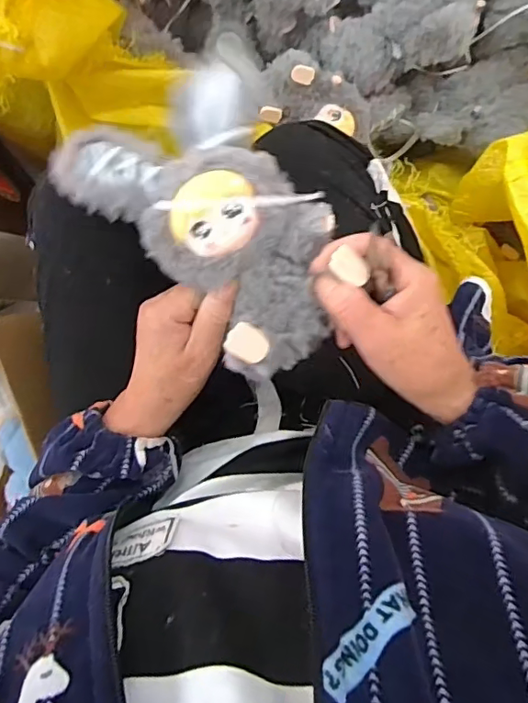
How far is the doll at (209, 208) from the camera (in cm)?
35.5
